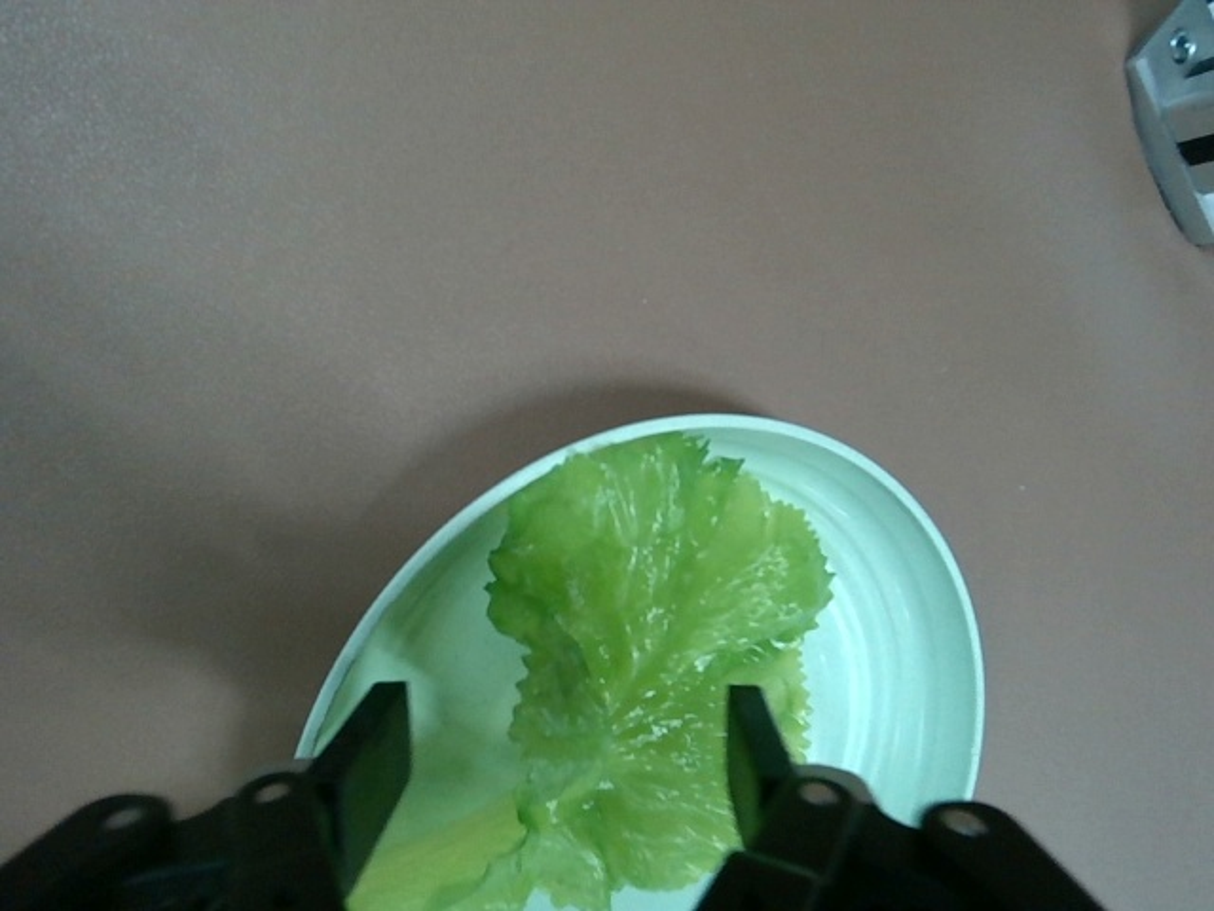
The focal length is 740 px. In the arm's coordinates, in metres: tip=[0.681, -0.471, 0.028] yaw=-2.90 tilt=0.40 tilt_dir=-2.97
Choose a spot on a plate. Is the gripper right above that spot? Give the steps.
Plate: at (892, 650)
Where the gripper would land: (556, 728)
Gap right in the image ≈ 0.113 m
Gap up in the image ≈ -0.004 m
Image right, in the arm's axes = (cos(yaw), sin(yaw)) = (cos(-2.90), sin(-2.90)) = (-0.971, -0.239)
Image up, in the arm's axes = (-sin(yaw), cos(yaw)) = (0.239, -0.971)
Move = gap right × image right + gap up × image up = 0.113 × (-0.971, -0.239) + (-0.004) × (0.239, -0.971) = (-0.111, -0.023) m
New position = tip + move = (0.681, -0.471) + (-0.111, -0.023) = (0.570, -0.494) m
Length of the move = √((-0.111)² + (-0.023)²) = 0.113 m
Lined up (within 0.02 m)? 0.113 ≥ 0.02, so no
